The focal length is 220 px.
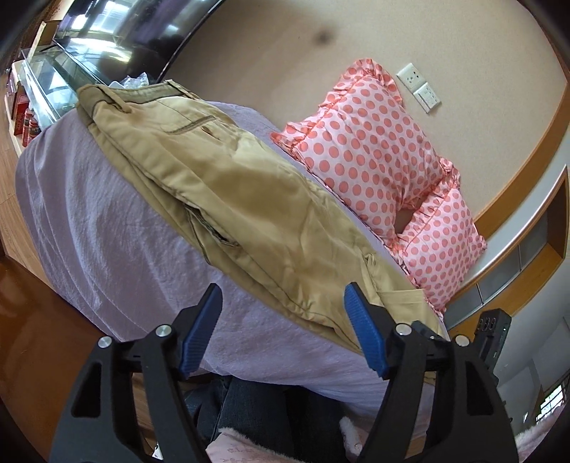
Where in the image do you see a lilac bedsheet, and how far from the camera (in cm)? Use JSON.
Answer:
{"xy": [107, 242], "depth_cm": 13.7}

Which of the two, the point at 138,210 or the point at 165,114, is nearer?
the point at 138,210

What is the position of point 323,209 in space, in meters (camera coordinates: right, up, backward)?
(0.060, 0.036, -0.330)

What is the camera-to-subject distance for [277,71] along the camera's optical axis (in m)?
0.568

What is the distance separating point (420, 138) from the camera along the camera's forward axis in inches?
21.36

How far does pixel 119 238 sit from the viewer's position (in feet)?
0.452

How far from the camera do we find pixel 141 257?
149mm

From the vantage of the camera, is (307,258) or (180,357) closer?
(180,357)

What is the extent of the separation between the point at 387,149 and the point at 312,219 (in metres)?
0.425

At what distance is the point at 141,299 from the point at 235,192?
0.145m

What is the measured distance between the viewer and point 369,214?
1.835 feet

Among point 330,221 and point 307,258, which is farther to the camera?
point 330,221

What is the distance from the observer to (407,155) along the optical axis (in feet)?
1.815

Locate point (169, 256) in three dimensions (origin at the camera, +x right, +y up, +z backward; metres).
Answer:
(-0.084, -0.017, -0.144)

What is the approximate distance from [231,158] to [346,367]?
0.238 metres

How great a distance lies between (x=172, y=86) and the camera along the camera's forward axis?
0.217 metres

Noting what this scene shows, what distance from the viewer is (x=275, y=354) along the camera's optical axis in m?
0.196

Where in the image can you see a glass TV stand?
[46,86]

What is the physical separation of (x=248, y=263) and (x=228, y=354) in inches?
5.87
